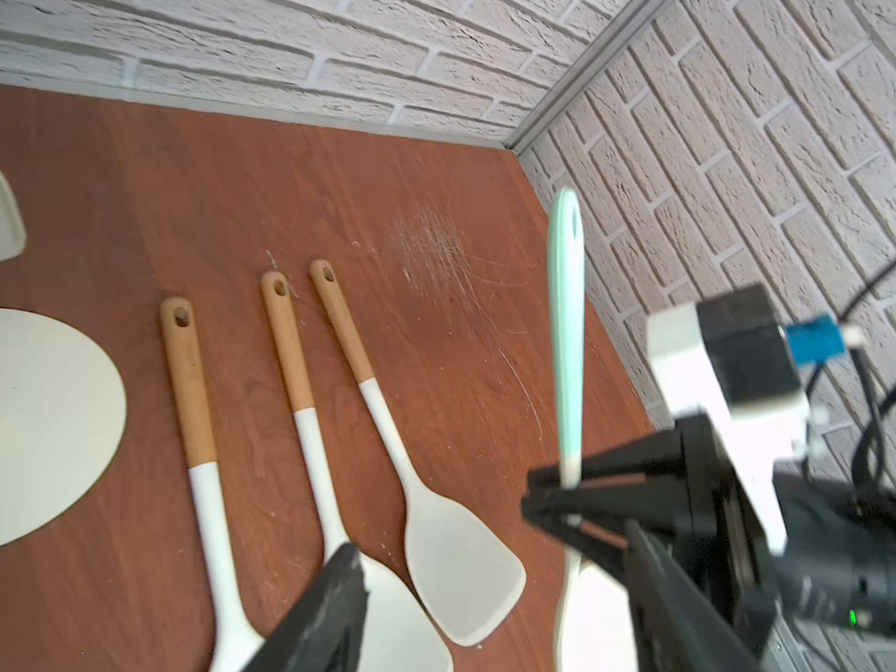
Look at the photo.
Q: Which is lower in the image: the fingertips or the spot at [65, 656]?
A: The spot at [65, 656] is lower in the image.
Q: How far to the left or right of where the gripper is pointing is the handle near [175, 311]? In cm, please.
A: Maybe 25.3 centimetres left.
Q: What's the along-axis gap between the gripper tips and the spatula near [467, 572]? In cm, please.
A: 19.5 centimetres.
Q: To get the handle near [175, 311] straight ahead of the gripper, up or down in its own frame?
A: It's down.
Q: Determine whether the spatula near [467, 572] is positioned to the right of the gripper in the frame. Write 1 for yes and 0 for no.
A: 0
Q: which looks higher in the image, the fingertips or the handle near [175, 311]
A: In the image, the handle near [175, 311] appears higher than the fingertips.
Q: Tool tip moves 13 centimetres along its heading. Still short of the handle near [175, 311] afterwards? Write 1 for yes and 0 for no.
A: 1
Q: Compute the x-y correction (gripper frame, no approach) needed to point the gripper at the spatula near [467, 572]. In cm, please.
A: Move 2.9 centimetres left and 29.9 centimetres down.
